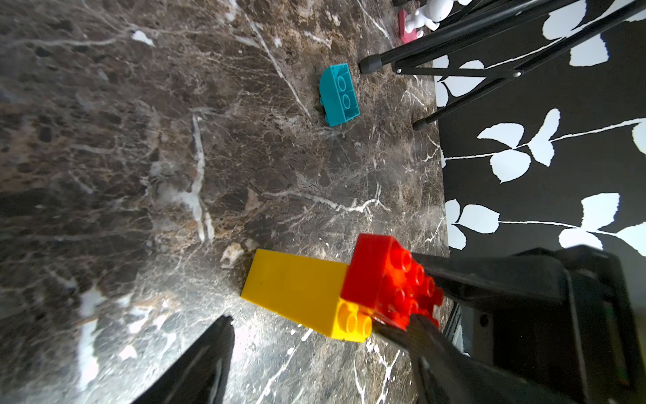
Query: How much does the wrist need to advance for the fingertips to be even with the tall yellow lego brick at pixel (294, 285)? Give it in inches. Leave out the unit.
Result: 1.1
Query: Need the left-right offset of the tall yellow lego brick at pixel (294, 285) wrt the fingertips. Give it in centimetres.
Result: left 1.3
